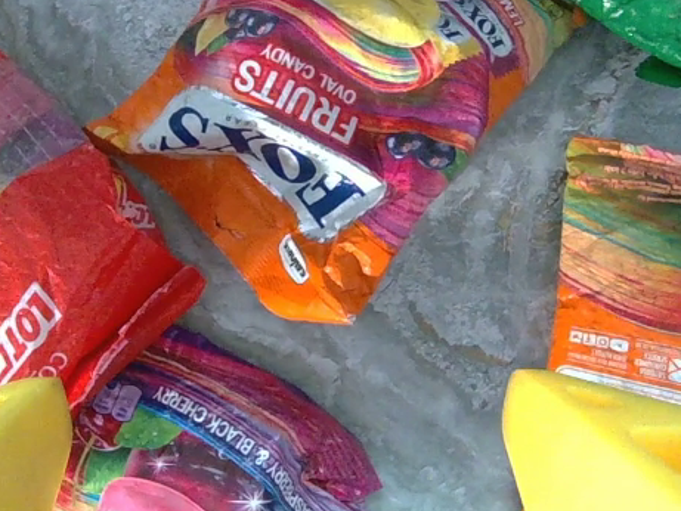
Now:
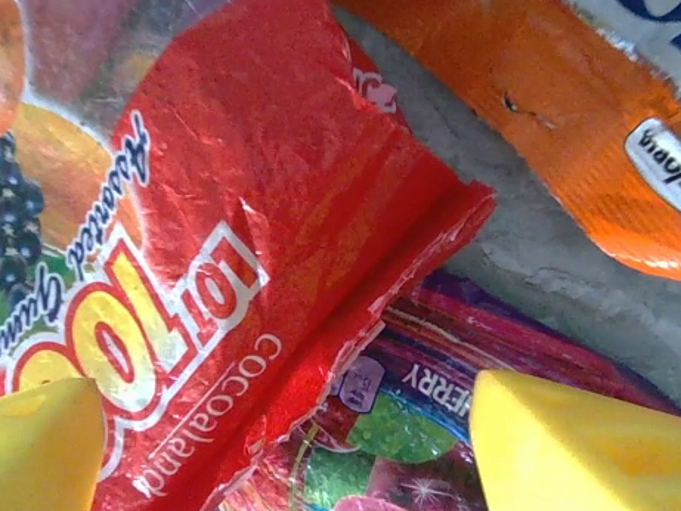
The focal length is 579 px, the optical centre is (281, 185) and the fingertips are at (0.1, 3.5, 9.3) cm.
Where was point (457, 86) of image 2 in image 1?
[193, 214]
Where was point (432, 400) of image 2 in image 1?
[168, 407]
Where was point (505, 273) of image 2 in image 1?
[226, 331]
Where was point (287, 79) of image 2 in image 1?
[79, 203]
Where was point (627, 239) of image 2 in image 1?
[275, 299]
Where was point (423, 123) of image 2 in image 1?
[179, 236]
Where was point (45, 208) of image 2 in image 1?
out of view
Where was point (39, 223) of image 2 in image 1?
out of view
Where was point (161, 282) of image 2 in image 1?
out of view
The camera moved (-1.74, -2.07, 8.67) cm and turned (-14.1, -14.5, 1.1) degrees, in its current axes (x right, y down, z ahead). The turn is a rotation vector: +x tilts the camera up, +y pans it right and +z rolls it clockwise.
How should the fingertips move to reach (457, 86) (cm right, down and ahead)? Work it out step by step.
Match in image 1: (193, 214)
Lens distortion: small
Without the rotation = (193, 214) rotated by (14.1, 14.5, -1.1) degrees = (340, 70)
Parallax in x = 340 - 457 = -117 px
Pixels from centre = 340 - 281 = 59 px
Depth = (focal length × move right - pixels from centre × move ahead) / parallax = (579 × (-1.74) - 59 × 8.67) / (-117) = (-1007.46 - 511.53) / (-117) = -1518.99 / (-117) = 13.0 cm
Right of the camera = (x - centre x) × depth / focal length = (457 - 281) × 13.0 / 579 = 4.0 cm
Down from the camera = (y - centre y) × depth / focal length = (86 - 185) × 13.0 / 579 = -2.2 cm
From the fingertips = (right, down, depth) - fingertips = (4.0, -2.2, 13.0) - (0.1, 3.5, 9.3) = (3.9, -5.7, 3.7) cm
Between the fingers? no
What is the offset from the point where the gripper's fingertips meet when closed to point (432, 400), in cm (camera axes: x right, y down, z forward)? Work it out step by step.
Match in image 1: (168, 407)
Lens distortion: small
Without the rotation = (168, 407) rotated by (14.1, 14.5, -1.1) degrees = (322, 253)
Parallax in y = 253 - 400 = -147 px
Pixels from centre = 253 - 185 = 68 px
Depth = (focal length × move down - pixels from centre × move ahead) / parallax = (579 × (-2.07) - 68 × 8.67) / (-147) = (-1198.53 - 589.56) / (-147) = -1788.09 / (-147) = 12.2 cm
Right of the camera = (x - centre x) × depth / focal length = (432 - 281) × 12.2 / 579 = 3.2 cm
Down from the camera = (y - centre y) × depth / focal length = (400 - 185) × 12.2 / 579 = 4.5 cm
From the fingertips = (right, down, depth) - fingertips = (3.2, 4.5, 12.2) - (0.1, 3.5, 9.3) = (3.1, 1.0, 2.9) cm
Between the fingers? no
